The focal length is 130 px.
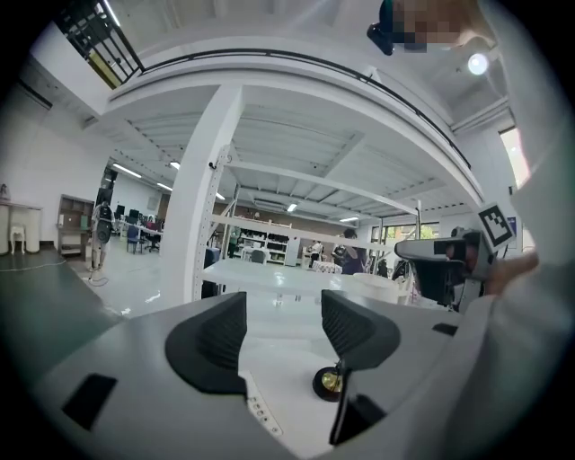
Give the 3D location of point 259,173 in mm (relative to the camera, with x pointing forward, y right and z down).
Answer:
(1002, -207, -413)

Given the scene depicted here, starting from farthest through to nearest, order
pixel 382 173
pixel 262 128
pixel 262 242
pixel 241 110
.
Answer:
pixel 262 242 → pixel 382 173 → pixel 262 128 → pixel 241 110

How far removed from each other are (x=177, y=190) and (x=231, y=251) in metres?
4.135

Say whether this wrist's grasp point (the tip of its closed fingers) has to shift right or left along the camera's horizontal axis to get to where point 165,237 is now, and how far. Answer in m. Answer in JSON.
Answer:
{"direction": "left", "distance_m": 0.796}

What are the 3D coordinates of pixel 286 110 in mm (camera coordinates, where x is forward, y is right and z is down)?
(1362, 3, -1423)

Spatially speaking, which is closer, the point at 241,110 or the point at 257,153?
the point at 241,110

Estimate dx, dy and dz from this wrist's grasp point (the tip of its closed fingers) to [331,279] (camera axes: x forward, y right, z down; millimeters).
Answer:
(1208, 472, 501)

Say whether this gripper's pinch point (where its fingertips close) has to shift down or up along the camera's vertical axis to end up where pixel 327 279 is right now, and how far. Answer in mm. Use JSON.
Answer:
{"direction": "down", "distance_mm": 485}

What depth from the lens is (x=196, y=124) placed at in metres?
1.625

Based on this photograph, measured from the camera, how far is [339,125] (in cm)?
143.8

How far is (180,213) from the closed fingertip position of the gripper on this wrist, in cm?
93.7

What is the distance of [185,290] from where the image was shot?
0.740 m

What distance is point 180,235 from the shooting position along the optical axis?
73.2 cm

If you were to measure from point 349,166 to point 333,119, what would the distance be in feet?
4.584

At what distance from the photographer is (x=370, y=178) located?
8.346 ft

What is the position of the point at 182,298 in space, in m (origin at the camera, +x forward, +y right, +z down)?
(0.726, -0.700, 0.490)

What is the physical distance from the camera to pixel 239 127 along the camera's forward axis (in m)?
1.717

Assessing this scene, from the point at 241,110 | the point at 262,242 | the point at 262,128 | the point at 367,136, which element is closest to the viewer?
the point at 241,110

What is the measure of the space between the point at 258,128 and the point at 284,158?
0.863 meters

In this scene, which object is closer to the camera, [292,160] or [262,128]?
[262,128]

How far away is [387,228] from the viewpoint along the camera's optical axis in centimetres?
508.1

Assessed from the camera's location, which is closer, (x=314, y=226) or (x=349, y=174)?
(x=349, y=174)

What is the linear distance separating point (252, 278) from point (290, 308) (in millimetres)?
670

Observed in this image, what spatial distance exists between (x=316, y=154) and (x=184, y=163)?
2.068 meters

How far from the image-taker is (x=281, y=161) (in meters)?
2.631

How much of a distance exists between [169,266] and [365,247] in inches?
56.47

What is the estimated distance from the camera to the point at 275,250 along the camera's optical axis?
18.758ft
